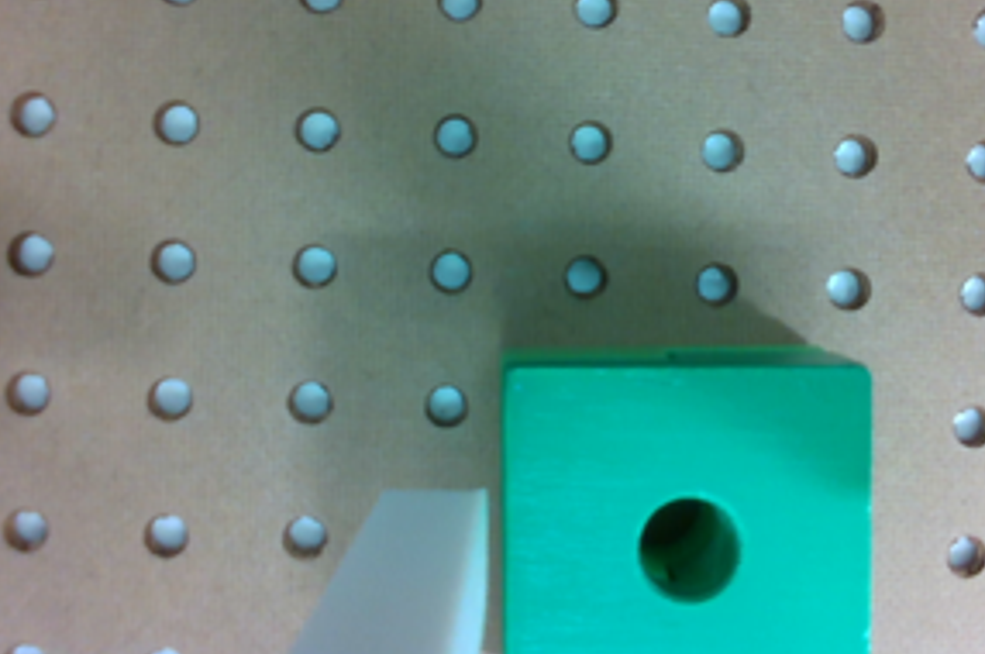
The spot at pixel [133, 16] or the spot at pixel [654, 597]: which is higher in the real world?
It's the spot at pixel [654, 597].
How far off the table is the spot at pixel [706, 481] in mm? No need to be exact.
It's 32 mm up.
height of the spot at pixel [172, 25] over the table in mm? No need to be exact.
It's 0 mm up.
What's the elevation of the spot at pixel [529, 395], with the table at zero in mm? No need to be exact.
It's 30 mm up.
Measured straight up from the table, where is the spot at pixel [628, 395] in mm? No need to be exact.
It's 31 mm up.
